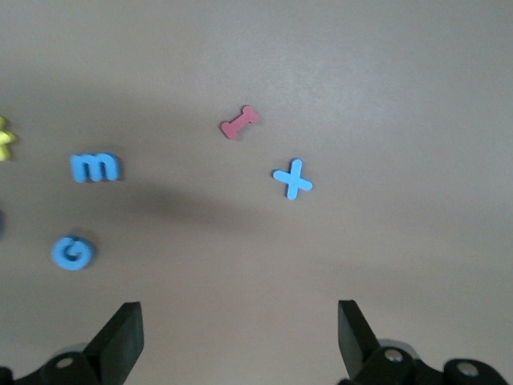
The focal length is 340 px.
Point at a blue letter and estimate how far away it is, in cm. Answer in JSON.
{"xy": [98, 167], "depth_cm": 30.7}
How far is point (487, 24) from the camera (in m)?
0.320
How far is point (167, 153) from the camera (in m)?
0.327
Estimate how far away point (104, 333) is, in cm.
12.1
